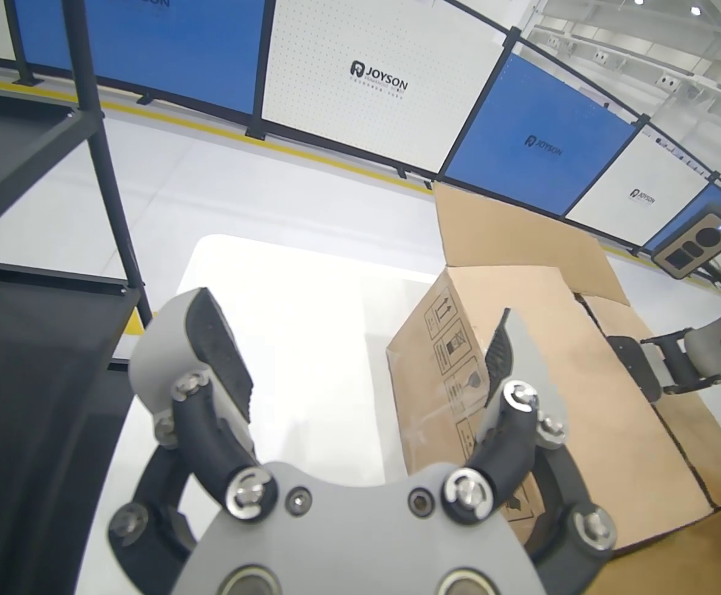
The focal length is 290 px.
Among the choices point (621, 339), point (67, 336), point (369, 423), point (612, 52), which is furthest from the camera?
point (612, 52)

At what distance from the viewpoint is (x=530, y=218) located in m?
0.380

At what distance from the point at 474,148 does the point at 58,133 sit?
255.3 cm

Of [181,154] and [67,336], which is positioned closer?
[67,336]

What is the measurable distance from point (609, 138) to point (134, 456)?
3.340 metres

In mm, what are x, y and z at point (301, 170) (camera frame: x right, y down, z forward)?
(-405, -879, 2001)

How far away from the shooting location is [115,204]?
17.99 inches

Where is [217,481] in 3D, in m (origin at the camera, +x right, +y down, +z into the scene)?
(-0.031, 0.040, 0.062)

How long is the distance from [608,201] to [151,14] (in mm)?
3900

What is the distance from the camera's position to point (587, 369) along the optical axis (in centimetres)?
22.8

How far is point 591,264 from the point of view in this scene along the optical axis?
1.278ft

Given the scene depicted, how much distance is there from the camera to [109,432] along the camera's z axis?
70.2 cm

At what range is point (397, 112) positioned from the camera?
2.066m

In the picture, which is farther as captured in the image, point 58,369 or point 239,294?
point 58,369

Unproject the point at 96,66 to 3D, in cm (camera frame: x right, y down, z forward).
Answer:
(-166.8, -145.2, 167.2)

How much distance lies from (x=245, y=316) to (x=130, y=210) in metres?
1.354

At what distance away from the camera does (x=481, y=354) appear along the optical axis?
0.234 meters

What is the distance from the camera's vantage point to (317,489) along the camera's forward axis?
0.061 metres

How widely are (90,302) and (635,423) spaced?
820 millimetres

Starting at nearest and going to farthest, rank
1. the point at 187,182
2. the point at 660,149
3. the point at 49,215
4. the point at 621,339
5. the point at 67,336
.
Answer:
the point at 621,339, the point at 67,336, the point at 49,215, the point at 187,182, the point at 660,149

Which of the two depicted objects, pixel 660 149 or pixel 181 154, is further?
pixel 660 149

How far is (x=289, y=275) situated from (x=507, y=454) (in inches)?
15.58

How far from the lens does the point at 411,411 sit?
1.048 ft
